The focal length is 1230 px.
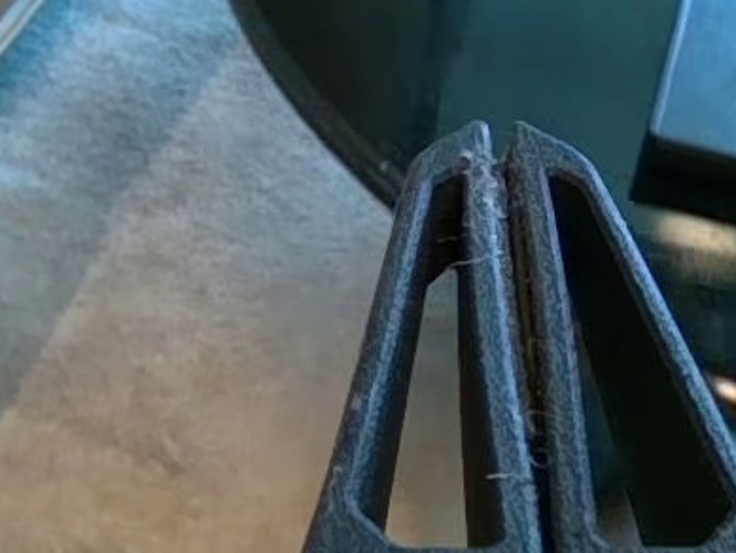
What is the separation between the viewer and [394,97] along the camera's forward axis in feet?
1.84

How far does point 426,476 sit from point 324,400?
0.342 feet

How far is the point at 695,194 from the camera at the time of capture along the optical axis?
529 mm

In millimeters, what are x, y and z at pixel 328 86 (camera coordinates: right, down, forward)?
(-18, -86, 560)

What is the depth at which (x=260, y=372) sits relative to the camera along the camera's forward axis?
1002 mm

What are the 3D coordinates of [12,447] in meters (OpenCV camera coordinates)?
(-0.271, 0.131, 0.952)

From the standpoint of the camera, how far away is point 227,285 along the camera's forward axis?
1063mm

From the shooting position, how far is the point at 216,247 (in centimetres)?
109.2

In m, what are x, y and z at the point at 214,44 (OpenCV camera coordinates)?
(-0.158, -0.239, 1.271)

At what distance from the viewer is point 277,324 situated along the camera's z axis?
103.5 centimetres

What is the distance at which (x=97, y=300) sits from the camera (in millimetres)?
1049

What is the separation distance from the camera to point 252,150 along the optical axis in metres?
1.17

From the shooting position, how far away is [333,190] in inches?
44.76
